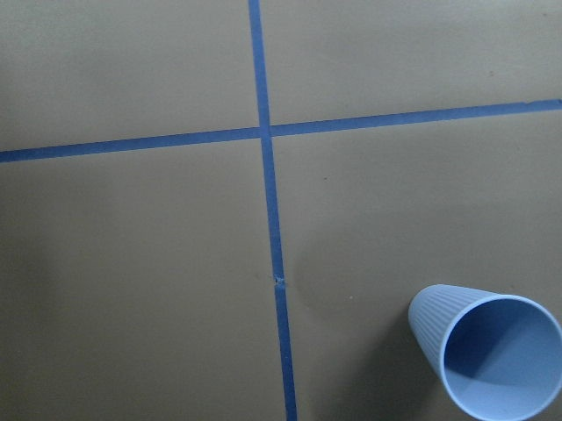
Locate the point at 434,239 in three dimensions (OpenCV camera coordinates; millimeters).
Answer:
(136, 24, 364)

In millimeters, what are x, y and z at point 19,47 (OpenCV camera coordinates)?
(-230, -146, 357)

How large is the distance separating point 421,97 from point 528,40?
0.110 meters

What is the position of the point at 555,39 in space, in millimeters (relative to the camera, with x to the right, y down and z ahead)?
(247, -156, 365)

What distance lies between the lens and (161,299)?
360mm

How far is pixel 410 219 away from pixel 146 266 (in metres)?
0.237

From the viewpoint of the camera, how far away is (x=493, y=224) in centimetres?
36.5

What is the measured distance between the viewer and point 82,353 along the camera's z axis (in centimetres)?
35.9

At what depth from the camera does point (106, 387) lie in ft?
1.180

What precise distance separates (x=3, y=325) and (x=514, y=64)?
1.673 feet

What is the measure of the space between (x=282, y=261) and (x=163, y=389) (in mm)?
154

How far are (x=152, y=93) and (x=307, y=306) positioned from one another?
0.233m

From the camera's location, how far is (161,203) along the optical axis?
360 millimetres

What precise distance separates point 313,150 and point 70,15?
245 millimetres

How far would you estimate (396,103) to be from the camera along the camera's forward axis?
363mm

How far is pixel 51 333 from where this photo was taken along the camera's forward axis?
35.9cm

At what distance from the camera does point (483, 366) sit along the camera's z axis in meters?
0.320

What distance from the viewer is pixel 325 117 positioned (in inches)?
14.25
